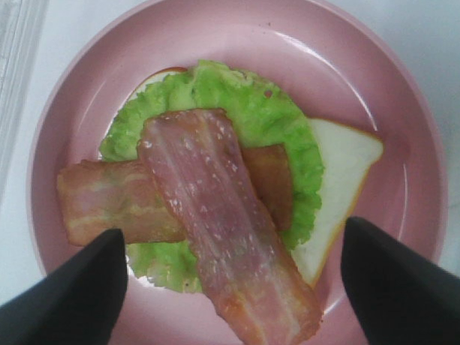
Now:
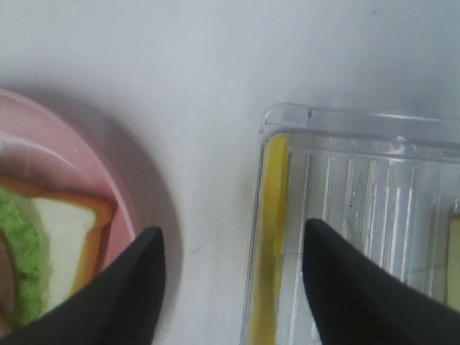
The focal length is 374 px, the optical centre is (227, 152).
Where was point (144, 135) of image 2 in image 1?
[418, 73]
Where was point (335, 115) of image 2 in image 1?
out of view
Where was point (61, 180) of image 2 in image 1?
[325, 107]
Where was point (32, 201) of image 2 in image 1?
[313, 121]
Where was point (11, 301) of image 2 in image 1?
[285, 220]
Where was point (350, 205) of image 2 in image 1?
out of view
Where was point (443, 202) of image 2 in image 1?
out of view
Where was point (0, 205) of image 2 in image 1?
[288, 119]
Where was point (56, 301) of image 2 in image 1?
[323, 229]
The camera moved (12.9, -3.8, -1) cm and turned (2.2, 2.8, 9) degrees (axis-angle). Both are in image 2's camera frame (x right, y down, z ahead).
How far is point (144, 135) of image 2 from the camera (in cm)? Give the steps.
Same point in image 1: (418, 73)
Lens distortion: small
Without the rotation = (418, 73) rotated by (-2.2, -2.8, -9) degrees = (381, 63)
Parallax in x = 381 - 144 = 237 px
Pixels from centre = 381 - 227 = 154 px
Depth = (focal length * move right - pixels from centre * move ahead) / parallax = (374 * 12.9 - 154 * (-1)) / 237 = (4824.6 - (-154)) / 237 = 4978.6 / 237 = 21.0 cm
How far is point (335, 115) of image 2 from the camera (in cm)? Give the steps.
Same point in image 1: out of view, so can't triangulate
Depth by eye ~ 20.2 cm
